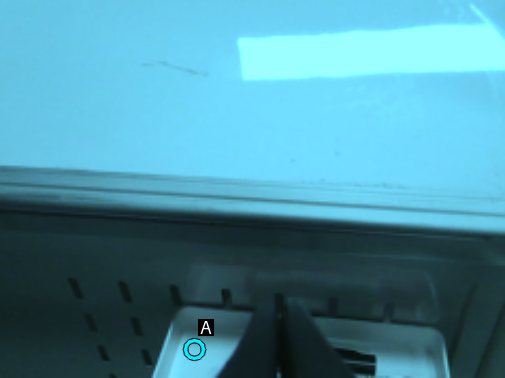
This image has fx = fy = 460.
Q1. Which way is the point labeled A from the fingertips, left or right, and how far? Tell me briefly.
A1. Around 63 millimeters left.

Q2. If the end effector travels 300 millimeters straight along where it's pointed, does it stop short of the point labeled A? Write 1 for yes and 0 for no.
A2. 0

